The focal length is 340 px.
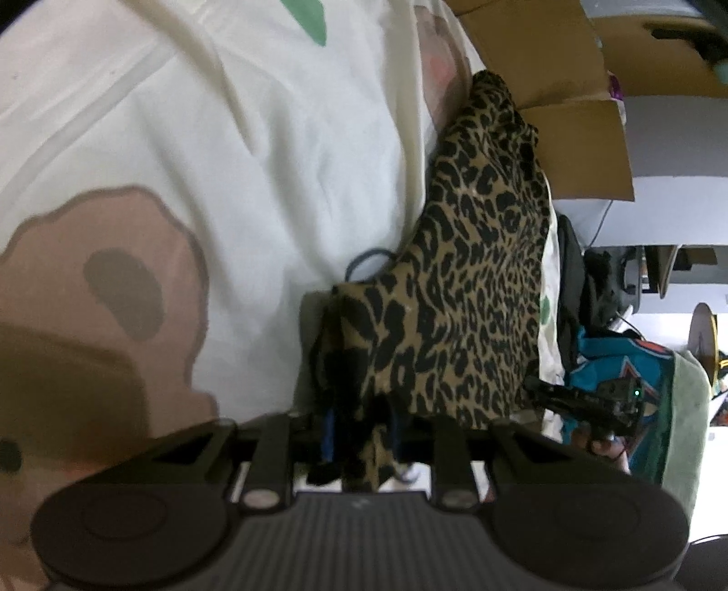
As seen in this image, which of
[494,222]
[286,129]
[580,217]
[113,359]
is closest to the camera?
[113,359]

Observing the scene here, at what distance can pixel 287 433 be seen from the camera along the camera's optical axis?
0.09m

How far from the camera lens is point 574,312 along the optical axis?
658 millimetres

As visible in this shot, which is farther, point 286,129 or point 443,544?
point 286,129

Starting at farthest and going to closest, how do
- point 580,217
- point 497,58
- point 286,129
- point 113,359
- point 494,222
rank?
point 580,217
point 497,58
point 494,222
point 286,129
point 113,359

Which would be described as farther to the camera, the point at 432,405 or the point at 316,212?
the point at 432,405

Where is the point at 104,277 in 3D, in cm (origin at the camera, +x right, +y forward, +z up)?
(-8.7, 9.0, 1.4)

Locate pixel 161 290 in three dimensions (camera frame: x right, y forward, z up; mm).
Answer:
(-72, 106, 10)

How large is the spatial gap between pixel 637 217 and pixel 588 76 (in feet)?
1.23

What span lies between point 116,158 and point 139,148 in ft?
0.03

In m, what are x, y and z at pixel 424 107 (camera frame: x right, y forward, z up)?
(0.052, 0.239, 0.174)

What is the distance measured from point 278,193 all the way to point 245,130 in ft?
0.11

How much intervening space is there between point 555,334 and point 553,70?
48.0 cm

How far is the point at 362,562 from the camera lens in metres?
0.04

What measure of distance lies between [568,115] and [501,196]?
1.278ft

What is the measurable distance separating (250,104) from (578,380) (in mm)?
809

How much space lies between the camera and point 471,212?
0.835 ft

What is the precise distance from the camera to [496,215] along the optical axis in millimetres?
293

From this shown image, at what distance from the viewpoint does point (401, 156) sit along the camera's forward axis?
20.8cm

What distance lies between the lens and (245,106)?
0.12 meters

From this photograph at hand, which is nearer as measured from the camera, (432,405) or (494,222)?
(432,405)

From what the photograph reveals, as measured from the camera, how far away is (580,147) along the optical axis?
491 mm

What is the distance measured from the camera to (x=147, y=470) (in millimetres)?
61
